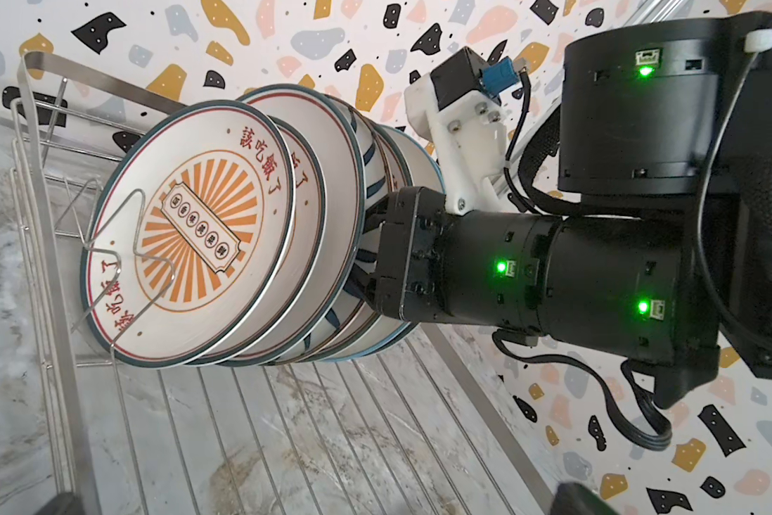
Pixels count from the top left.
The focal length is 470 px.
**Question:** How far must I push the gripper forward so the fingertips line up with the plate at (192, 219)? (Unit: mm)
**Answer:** ~241 mm

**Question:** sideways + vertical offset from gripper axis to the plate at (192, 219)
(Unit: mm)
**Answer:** left by 88 mm / down by 47 mm

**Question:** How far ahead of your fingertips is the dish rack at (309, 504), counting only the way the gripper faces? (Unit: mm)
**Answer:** ~169 mm

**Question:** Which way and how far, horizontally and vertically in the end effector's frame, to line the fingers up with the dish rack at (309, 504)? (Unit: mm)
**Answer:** left by 6 mm / down by 230 mm

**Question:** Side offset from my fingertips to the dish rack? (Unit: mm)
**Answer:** left by 6 mm

